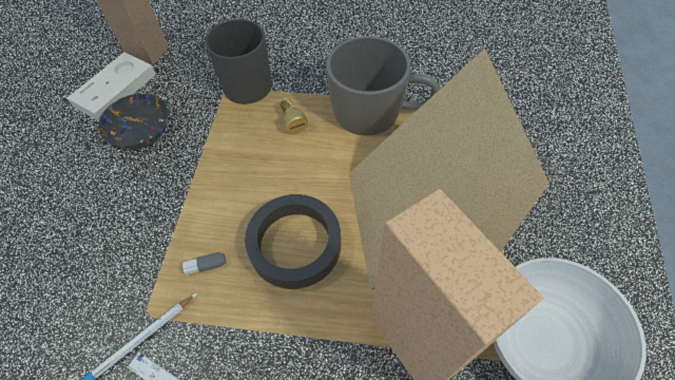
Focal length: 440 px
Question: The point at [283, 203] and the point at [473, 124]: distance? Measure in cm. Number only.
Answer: 21.8

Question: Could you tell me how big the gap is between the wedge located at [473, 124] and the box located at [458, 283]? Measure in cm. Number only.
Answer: 1.1

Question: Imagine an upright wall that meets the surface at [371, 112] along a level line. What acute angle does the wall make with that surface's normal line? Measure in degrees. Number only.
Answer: 87

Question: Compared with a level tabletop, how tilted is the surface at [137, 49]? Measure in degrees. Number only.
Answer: 90

